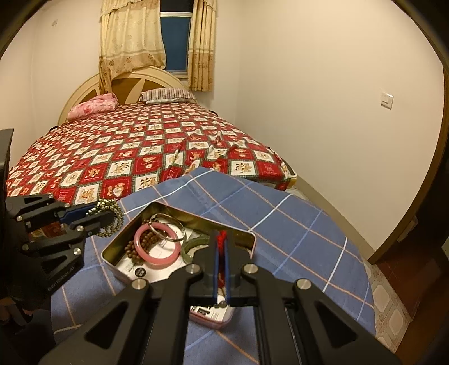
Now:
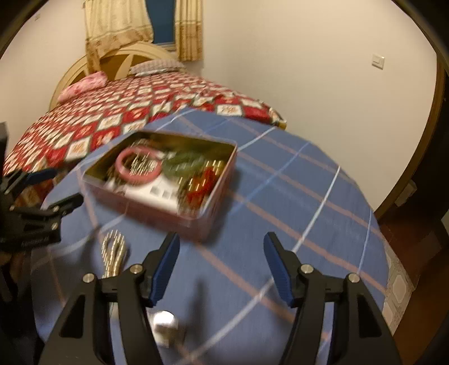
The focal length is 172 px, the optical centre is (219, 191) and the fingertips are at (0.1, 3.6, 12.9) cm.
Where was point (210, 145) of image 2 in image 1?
[228, 229]
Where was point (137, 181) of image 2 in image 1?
[157, 263]
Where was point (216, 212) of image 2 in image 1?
[236, 308]
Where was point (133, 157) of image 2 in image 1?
[150, 232]
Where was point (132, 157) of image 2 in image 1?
[149, 233]
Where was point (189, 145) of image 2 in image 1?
[206, 224]
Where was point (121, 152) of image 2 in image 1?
[139, 228]
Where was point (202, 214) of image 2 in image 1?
[227, 321]
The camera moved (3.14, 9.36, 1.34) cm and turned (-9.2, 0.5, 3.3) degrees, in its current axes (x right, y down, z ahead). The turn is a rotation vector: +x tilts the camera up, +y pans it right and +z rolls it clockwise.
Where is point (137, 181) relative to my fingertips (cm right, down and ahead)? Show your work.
Match in image 1: (157, 263)
Lens distortion: too large to triangulate
Estimated depth ≈ 24.3 cm
Right of the camera ≈ -12.5 cm
Down from the camera ≈ -1.5 cm
From the fingertips = (right, down, depth) - fingertips = (-12.5, -1.5, 24.3) - (0.1, 3.6, 12.9) = (-12.6, -5.1, 11.4) cm
Is that point where the fingertips would close? no
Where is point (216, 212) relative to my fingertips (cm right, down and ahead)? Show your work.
Match in image 1: (236, 308)
Lens distortion: too large to triangulate
Estimated depth ≈ 21.1 cm
Right of the camera = (x - centre x) · depth / focal length = (216 - 219) · 21.1 / 172 = -0.4 cm
Down from the camera = (y - centre y) · depth / focal length = (212 - 191) · 21.1 / 172 = 2.6 cm
From the fingertips = (right, down, depth) - fingertips = (-0.4, 2.6, 21.1) - (0.1, 3.6, 12.9) = (-0.5, -1.0, 8.2) cm
Is that point where the fingertips would close? no
